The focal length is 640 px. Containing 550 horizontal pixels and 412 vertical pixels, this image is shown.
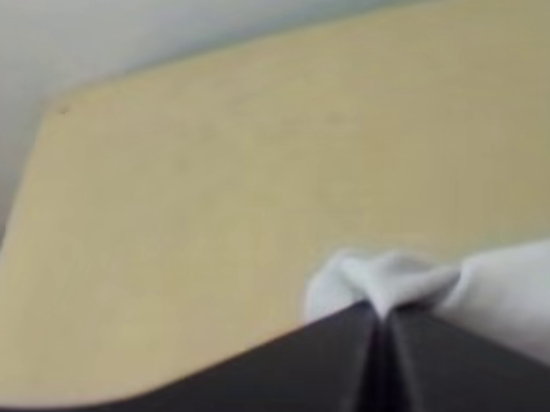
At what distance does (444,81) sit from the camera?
1.539ft

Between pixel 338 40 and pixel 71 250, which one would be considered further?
pixel 338 40

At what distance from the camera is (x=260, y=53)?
1.860 feet

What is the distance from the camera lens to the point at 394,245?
0.382m

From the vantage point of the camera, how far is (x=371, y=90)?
0.485m

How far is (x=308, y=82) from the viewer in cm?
51.4

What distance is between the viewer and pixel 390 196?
409 mm

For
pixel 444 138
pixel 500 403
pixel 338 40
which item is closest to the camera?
pixel 500 403

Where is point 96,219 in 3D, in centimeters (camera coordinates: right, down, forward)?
(-13.7, 1.1, 47.8)

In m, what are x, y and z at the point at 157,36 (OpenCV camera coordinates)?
(-0.114, -0.157, 0.586)

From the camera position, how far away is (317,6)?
1.882 ft

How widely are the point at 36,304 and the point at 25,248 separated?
0.063 m

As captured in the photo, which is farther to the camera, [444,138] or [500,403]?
[444,138]

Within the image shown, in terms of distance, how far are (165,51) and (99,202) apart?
0.596ft

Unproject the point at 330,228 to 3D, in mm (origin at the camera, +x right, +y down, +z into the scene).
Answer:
(35, 14, 405)

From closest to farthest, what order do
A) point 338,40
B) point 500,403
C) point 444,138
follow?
point 500,403, point 444,138, point 338,40

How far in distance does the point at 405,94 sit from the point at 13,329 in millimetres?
336

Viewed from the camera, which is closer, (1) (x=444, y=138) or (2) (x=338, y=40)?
(1) (x=444, y=138)

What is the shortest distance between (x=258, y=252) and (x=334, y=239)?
0.050 m

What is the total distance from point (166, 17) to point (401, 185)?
0.958 feet

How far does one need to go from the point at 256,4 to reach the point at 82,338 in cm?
33.4

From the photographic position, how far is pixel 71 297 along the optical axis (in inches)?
16.99

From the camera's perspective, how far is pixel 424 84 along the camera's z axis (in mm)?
472
